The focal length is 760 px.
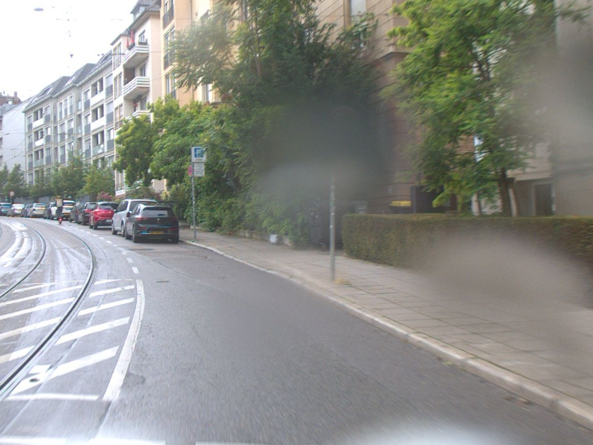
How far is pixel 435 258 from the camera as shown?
14187mm

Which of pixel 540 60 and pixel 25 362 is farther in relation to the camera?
pixel 540 60

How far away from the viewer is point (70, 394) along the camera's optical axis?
21.4ft

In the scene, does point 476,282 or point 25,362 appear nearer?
point 25,362

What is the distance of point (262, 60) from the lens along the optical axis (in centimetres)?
2959

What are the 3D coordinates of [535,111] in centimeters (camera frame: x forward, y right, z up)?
(1405, 434, 193)

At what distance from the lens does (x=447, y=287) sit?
43.5ft

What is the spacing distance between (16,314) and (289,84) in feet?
49.2

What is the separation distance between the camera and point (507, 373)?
6804mm

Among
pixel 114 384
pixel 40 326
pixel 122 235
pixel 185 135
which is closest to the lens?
pixel 114 384

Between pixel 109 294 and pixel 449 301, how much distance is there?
632cm

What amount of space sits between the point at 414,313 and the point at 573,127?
234 inches

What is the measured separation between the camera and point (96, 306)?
473 inches

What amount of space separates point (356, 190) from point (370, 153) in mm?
4203

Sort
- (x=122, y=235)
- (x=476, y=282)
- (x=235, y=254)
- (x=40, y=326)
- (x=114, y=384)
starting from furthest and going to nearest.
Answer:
(x=122, y=235)
(x=235, y=254)
(x=476, y=282)
(x=40, y=326)
(x=114, y=384)

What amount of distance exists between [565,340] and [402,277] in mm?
6706

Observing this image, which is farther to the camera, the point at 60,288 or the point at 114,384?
the point at 60,288

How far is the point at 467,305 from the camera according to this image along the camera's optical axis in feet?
35.9

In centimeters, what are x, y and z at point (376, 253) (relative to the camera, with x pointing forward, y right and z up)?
(1688, 175, -65)

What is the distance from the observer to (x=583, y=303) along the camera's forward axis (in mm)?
10049

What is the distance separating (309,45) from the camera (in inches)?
994

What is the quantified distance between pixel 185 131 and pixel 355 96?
19722 millimetres

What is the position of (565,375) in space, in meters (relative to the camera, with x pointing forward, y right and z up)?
(6.61, 2.28, -1.23)
